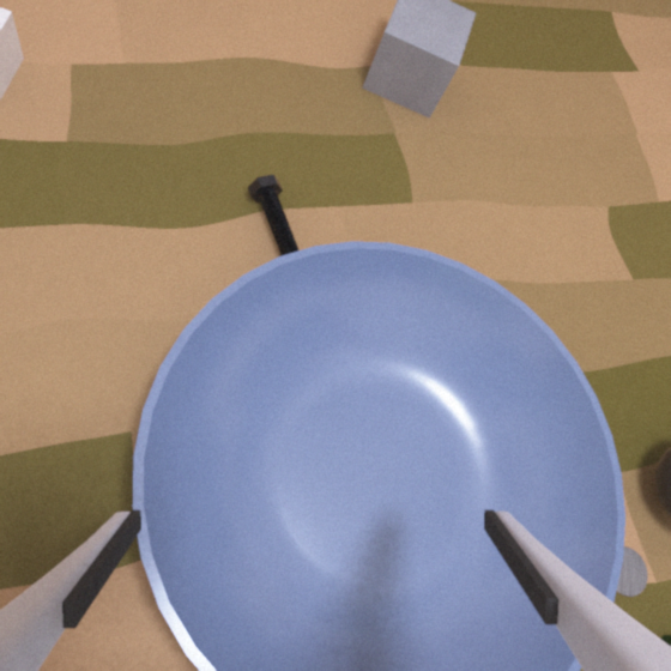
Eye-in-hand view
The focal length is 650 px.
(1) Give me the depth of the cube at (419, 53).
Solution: roughly 28.5 centimetres
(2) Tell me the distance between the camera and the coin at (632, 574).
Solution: roughly 25.3 centimetres
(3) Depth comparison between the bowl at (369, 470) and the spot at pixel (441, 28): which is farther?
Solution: the spot at pixel (441, 28)
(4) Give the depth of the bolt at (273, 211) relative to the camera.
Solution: roughly 26.5 centimetres
